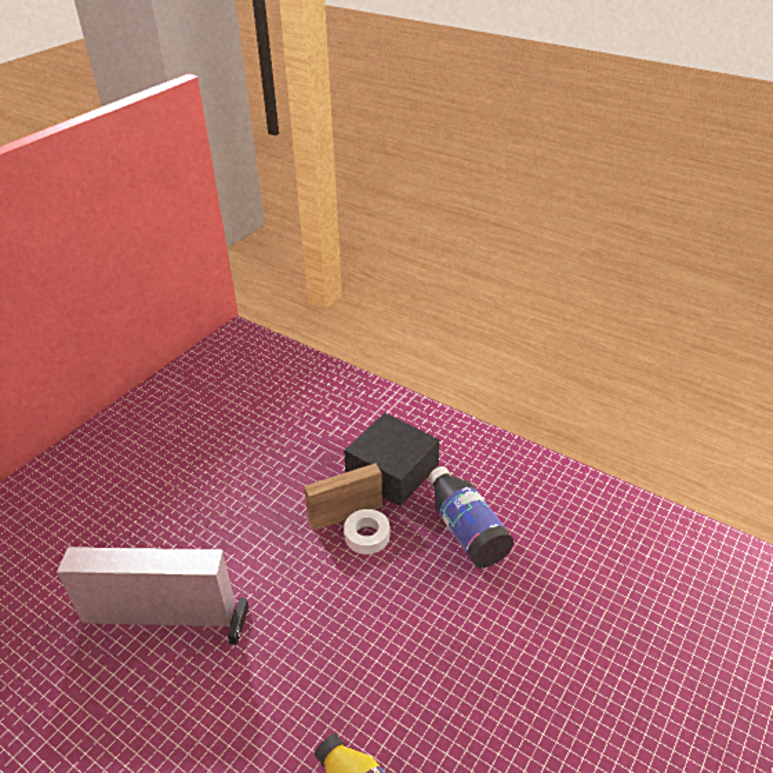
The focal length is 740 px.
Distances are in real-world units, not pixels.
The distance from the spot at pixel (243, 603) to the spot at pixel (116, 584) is 14.9 cm.
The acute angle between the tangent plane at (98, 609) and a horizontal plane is 90°.
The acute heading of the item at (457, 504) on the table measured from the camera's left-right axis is 64°.
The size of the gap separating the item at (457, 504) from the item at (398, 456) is 1.6 cm.
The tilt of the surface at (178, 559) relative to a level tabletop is 0°.
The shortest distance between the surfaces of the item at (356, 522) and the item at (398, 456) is 3.7 cm.
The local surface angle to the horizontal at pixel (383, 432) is 0°.
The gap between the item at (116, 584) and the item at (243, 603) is 0.7 cm.
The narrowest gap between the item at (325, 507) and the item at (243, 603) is 13.7 cm.
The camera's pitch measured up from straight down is 49°.
